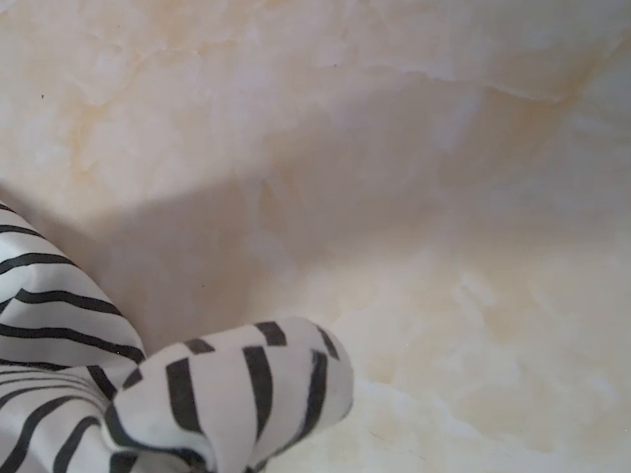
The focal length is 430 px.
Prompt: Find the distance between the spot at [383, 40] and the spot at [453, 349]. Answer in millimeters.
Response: 120

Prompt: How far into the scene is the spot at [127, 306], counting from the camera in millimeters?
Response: 194

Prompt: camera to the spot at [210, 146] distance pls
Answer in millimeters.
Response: 193

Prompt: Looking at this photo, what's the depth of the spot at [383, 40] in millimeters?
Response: 188

